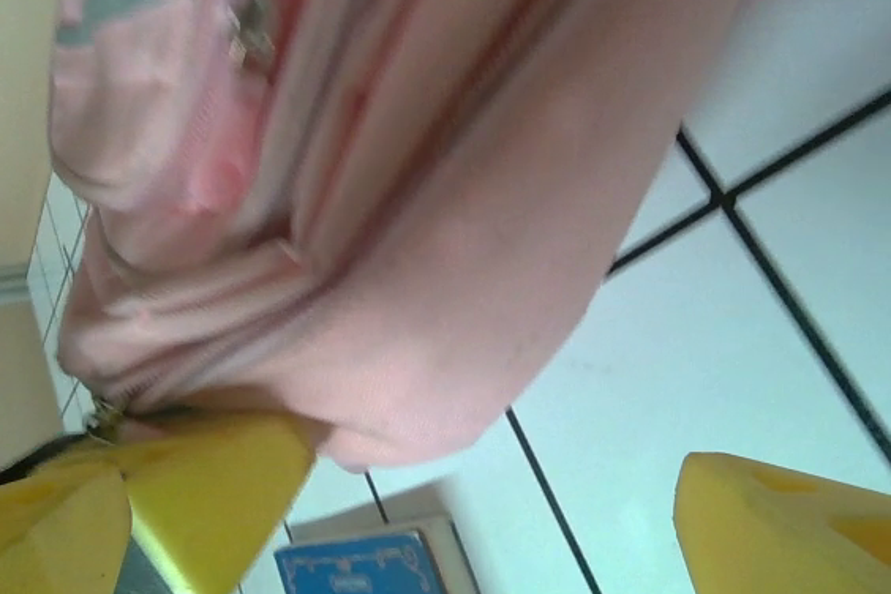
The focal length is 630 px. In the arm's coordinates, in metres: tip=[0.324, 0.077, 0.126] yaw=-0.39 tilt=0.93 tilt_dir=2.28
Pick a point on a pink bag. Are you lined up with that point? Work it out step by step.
Pink bag: at (446, 49)
Going straight down, the gripper lands at: (719, 360)
Offset right in the image ~ -0.024 m
Offset up in the image ~ 0.074 m
Image right, in the arm's axes = (cos(yaw), sin(yaw)) = (cos(-0.39), sin(-0.39)) = (0.925, -0.380)
Image up, in the arm's axes = (-sin(yaw), cos(yaw)) = (0.380, 0.925)
Move = offset right * image right + offset up * image up = -0.024 * (0.925, -0.380) + 0.074 * (0.380, 0.925) = (0.006, 0.078) m
New position = tip + move = (0.324, 0.077) + (0.006, 0.078) = (0.330, 0.155) m
Length of the move = sqrt(0.006**2 + 0.078**2) = 0.078 m
Lined up (within 0.02 m)? 0.078 >= 0.02, so no
